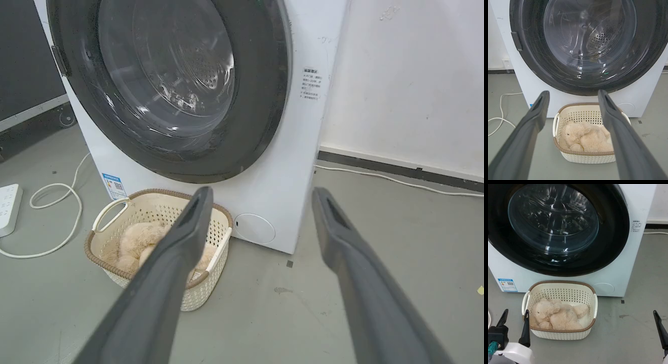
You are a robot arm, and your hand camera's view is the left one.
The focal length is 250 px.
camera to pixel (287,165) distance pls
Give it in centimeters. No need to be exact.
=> Roughly 50 cm from the viewpoint.
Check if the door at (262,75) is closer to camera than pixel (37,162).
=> Yes.
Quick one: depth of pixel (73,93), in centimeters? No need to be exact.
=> Maybe 61 cm.
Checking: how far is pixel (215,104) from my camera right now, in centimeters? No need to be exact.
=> Roughly 51 cm.
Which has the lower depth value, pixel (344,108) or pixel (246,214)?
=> That's pixel (246,214).
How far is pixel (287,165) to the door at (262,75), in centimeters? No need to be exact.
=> Just about 18 cm.
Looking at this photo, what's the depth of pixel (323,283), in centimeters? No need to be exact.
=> Close to 63 cm.
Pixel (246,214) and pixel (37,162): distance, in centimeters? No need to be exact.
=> That's roughly 100 cm.
